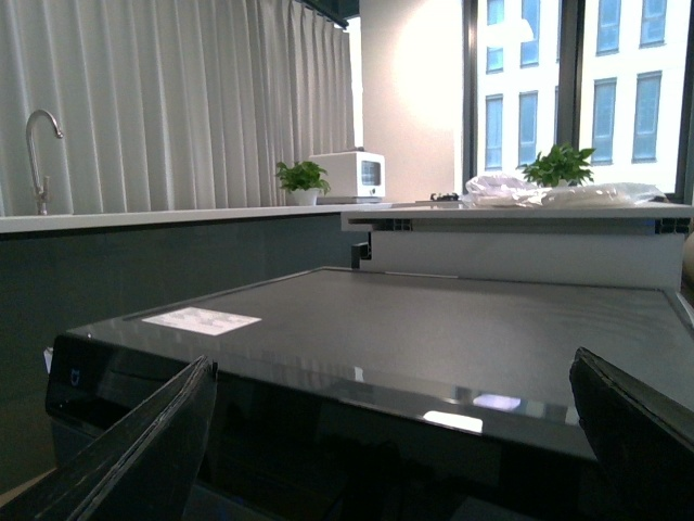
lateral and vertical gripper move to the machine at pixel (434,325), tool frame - right 3.4in, down 9.0in
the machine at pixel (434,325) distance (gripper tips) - 15.4in
